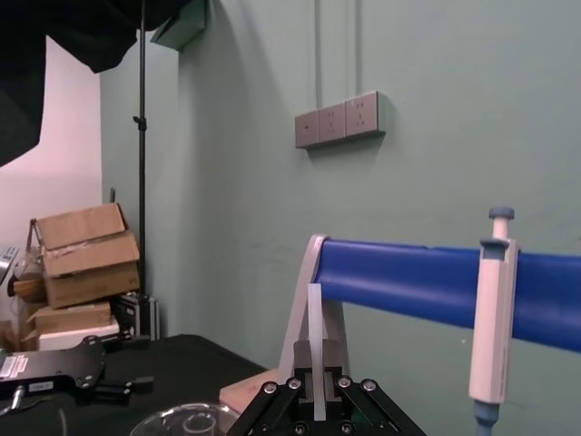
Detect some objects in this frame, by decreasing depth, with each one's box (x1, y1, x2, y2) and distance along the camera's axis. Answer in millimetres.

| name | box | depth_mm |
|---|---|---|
| brown cardboard box | [0, 321, 18, 352] | 2116 |
| brown cardboard box | [34, 203, 139, 309] | 1699 |
| brown cardboard box | [28, 302, 111, 335] | 1577 |
| black fabric | [0, 0, 189, 166] | 1199 |
| wall power socket | [295, 111, 320, 148] | 947 |
| wall power socket | [319, 102, 346, 144] | 880 |
| wall power socket | [345, 91, 388, 137] | 801 |
| black fabric | [0, 335, 264, 436] | 685 |

